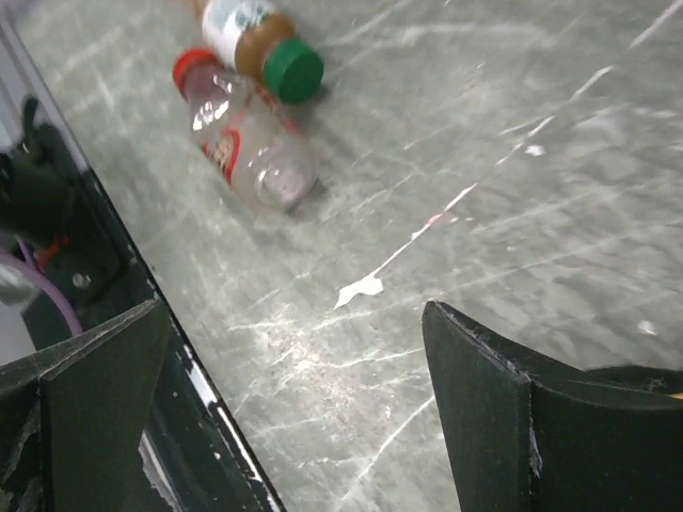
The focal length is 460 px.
Operator: To centre the red cap at (196, 56) in view, should the wrist camera pan right or left?
Robot: left
Operator: Moving the red cap at (196, 56) away from the photo's centre by pushing: which side is the pusher on, left or right?
Robot: right
